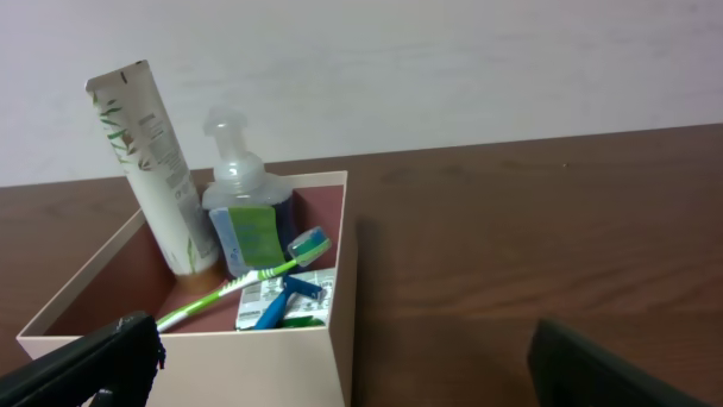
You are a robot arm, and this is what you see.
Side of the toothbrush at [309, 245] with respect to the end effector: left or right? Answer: Left.
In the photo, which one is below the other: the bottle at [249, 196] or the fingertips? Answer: In the photo, the fingertips are below the bottle at [249, 196].
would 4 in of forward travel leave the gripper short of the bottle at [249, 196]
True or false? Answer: True.
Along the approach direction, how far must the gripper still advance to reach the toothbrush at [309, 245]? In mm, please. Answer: 217 mm in the pointing direction.
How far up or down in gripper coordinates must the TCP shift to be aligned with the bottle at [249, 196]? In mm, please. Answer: The up/down offset of the bottle at [249, 196] from the tool axis, in gripper coordinates, is 51 mm down.
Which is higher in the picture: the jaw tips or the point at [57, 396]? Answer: In the picture, the jaw tips appear higher than the point at [57, 396].
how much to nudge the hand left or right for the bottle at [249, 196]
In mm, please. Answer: 74 mm to the left.
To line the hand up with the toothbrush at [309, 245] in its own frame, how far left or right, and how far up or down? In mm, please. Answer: Move the gripper 27 mm to the left and 98 mm down.
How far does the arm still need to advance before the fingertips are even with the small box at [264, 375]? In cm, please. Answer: Something like 8.7 cm.
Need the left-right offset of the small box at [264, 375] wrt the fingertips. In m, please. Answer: From here, 0.043 m to the left.
